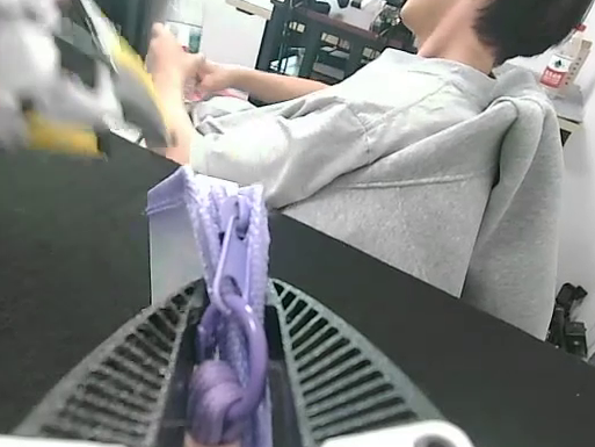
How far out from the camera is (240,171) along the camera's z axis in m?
0.616

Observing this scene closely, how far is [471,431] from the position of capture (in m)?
0.381

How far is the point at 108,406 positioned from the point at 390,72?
0.635 m

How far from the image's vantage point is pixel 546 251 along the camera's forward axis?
59.4 centimetres

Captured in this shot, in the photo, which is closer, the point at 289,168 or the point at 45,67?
the point at 45,67

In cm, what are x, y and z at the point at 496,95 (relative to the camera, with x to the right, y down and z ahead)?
(22.9, -14.7, 61.3)

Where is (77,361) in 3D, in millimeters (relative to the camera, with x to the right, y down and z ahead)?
(-143, 90, 341)

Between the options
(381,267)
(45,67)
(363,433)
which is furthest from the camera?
(381,267)

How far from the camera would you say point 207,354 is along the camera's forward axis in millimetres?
120

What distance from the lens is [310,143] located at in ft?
1.951

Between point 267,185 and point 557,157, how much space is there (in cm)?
30.8

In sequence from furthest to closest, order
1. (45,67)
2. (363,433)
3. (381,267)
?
(381,267) → (45,67) → (363,433)

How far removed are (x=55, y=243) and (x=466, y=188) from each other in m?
0.402

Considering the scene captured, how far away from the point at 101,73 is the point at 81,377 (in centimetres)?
14.6

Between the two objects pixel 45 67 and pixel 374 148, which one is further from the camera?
pixel 374 148

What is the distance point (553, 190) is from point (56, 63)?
0.523 meters

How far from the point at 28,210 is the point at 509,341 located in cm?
43.4

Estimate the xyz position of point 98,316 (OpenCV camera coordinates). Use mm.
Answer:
(-143, 67, 376)

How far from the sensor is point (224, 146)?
635mm

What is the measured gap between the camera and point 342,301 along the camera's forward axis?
0.459m

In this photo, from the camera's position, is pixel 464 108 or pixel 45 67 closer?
pixel 45 67

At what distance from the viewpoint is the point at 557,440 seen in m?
0.394

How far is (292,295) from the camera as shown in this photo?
0.128 m
